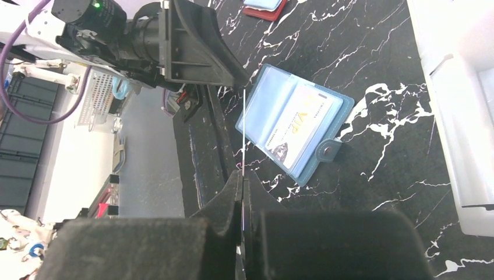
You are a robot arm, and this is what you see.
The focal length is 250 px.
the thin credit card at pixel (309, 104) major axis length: 9 cm
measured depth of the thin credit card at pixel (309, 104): 28 cm
